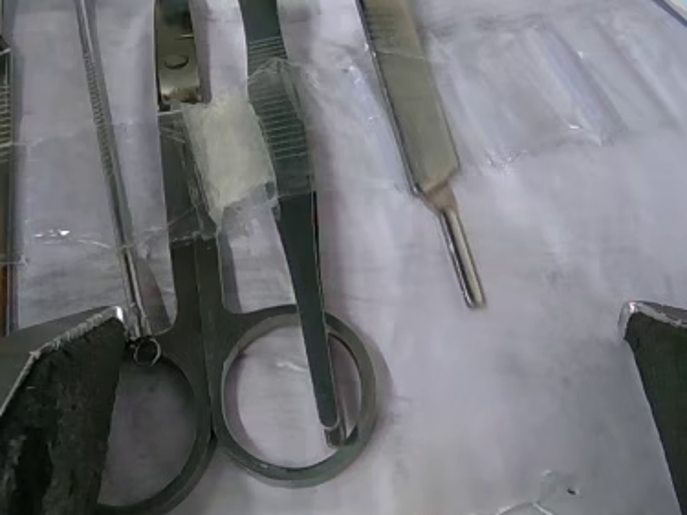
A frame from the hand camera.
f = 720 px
Query: When you look at this photo, can you tell me which of the two, point 367,459 or point 213,257, is positioned farther away from the camera that took it?
Result: Point 213,257
Query: Where along the depth axis is the probe at 109,165, counting from the camera?
Result: 0.128 m
Query: camera-to-point 647,90 minus camera-to-point 213,431?
Result: 0.041 m
Query: Which is nearest the camera out of point 453,255 and point 601,490?
Result: Point 601,490
Query: distance camera point 121,411
Result: 0.097 m
